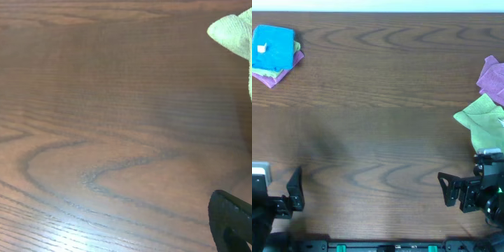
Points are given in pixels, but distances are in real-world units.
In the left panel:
<question>For the log: distance between the spot at (162,180) and the spot at (40,145)? Reply in plain English.</question>
<answer>The real-world distance between the spot at (162,180) and the spot at (40,145) is approximately 16.0 centimeters.</answer>
<question>Say which is more distant from the camera: the spot at (8,12) or the spot at (60,117). Reply in plain English.</question>
<answer>Comparing how far the spot at (8,12) and the spot at (60,117) are from the camera, the farther is the spot at (8,12).</answer>
<question>How big is the depth gap between the spot at (1,31) and the spot at (40,145)? Reply in plain English.</question>
<answer>The additional distance from the camera to the spot at (1,31), beyond the spot at (40,145), is 7.9 centimeters.</answer>
<question>How far into the scene is the spot at (154,232), counting from the camera? Reply in plain English.</question>
<answer>The spot at (154,232) is at a depth of 23.4 centimeters.</answer>
<question>the depth at the spot at (162,180)? Reply in plain English.</question>
<answer>The depth of the spot at (162,180) is 24.7 centimeters.</answer>
